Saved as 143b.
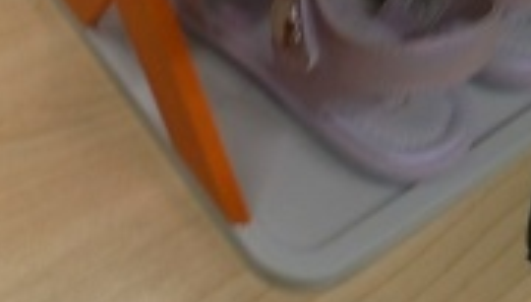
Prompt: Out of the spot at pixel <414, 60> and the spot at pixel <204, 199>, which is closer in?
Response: spot at pixel <414, 60>

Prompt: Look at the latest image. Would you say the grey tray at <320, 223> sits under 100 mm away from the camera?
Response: No.

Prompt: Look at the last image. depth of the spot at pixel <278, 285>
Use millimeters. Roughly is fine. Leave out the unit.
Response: 216

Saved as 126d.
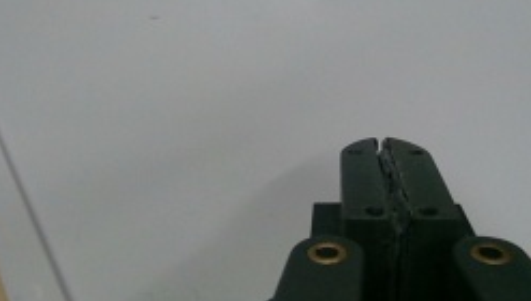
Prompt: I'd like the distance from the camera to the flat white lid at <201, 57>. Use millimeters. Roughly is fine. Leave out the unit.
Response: 147

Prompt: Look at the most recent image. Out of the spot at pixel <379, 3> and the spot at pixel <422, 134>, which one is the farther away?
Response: spot at pixel <379, 3>

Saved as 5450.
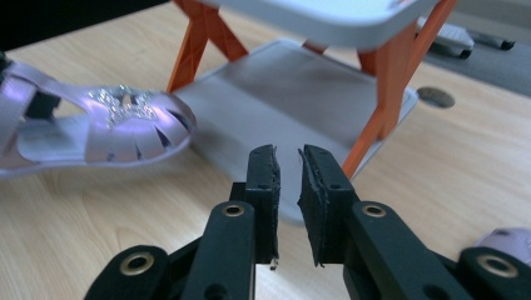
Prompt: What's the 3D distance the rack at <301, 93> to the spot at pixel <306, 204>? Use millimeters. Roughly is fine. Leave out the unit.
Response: 276

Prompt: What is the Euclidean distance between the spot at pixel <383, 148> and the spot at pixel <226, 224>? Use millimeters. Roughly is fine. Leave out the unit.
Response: 275

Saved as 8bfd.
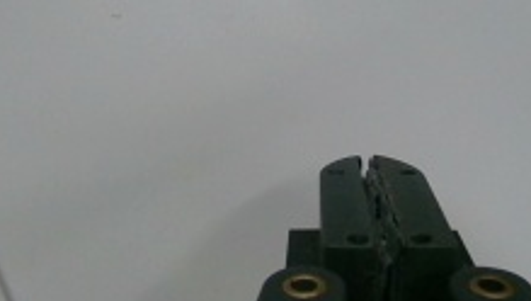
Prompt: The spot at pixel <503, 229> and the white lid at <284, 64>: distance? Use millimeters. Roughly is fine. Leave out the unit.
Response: 71

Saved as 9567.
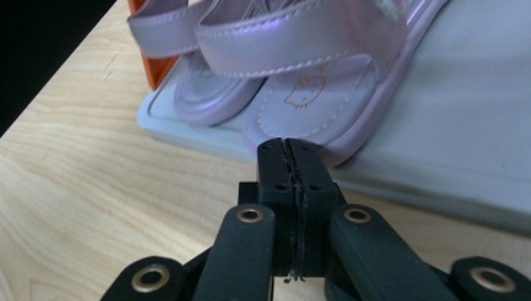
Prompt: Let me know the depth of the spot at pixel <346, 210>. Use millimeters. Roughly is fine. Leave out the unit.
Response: 73

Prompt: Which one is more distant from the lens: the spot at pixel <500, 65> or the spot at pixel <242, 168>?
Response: spot at pixel <242, 168>

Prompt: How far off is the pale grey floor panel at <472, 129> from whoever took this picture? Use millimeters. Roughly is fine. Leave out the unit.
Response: 101

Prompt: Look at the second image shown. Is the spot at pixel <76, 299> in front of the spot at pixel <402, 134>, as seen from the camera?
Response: Yes.

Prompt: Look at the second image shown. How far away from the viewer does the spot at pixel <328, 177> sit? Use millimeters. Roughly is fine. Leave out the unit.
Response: 116

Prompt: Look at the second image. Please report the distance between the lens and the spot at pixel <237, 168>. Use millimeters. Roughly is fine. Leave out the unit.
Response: 120

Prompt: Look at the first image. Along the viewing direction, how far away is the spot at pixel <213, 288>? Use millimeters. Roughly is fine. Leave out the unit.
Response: 215

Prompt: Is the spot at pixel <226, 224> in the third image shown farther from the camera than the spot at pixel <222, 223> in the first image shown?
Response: No.

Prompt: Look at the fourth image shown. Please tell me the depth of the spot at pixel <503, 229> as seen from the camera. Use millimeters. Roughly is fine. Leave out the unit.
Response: 111

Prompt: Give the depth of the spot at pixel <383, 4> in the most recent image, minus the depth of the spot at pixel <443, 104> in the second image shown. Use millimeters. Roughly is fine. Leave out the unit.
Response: -25

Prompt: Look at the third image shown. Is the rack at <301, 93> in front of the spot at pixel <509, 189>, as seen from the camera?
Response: No.

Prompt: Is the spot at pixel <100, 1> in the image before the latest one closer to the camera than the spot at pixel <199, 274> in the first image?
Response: Yes.

